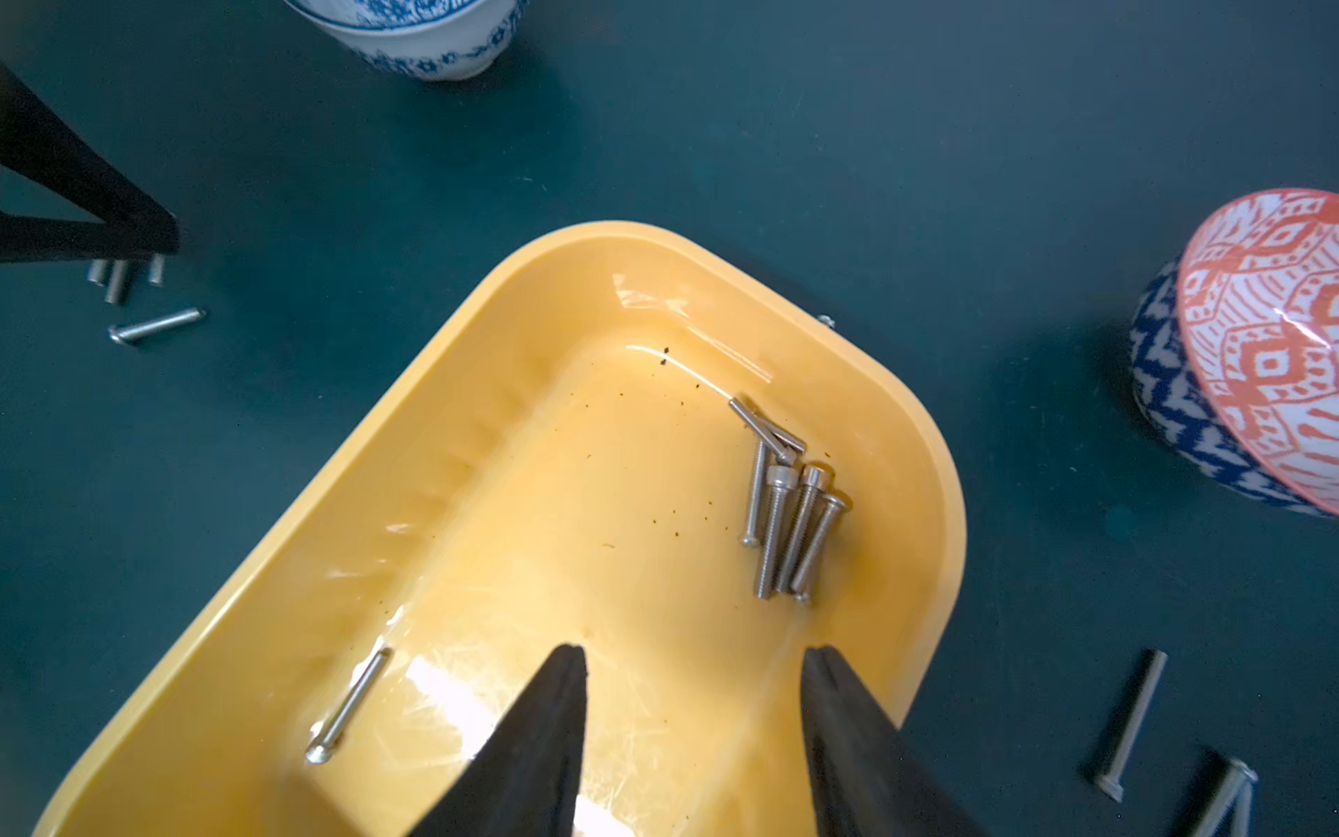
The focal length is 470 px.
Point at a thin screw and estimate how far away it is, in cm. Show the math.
Location: (1109, 780)
Endpoints: (1106, 793), (1147, 666)
Size in pixels = √((1147 - 1106)² + (793 - 666)²) = 133 px
True size ≈ 4.8 cm
Distance from the camera = focal length × true size / size in pixels = 470 × 4.8 / 133 = 17.0 cm
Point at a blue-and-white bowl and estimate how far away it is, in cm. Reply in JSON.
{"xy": [425, 39], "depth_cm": 20.9}
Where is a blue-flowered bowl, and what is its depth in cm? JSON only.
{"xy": [1169, 396], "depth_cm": 17.4}
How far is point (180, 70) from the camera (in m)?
0.257
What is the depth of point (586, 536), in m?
0.196
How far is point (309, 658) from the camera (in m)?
0.164
